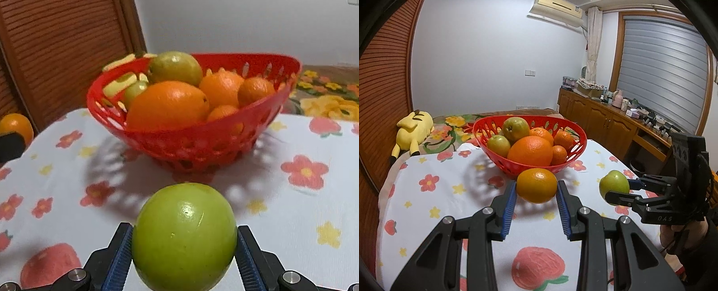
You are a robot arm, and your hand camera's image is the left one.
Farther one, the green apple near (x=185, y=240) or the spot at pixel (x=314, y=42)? spot at pixel (x=314, y=42)
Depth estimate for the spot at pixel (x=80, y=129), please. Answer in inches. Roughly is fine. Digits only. 17
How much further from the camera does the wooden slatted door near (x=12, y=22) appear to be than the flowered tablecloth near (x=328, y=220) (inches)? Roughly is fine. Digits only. 18
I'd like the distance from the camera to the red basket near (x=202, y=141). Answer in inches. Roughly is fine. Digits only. 8
